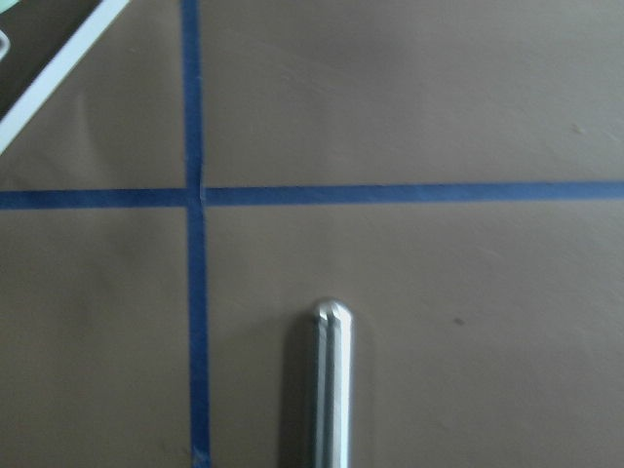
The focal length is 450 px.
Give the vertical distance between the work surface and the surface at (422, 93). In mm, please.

roughly 0 mm

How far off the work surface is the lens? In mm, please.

roughly 219 mm

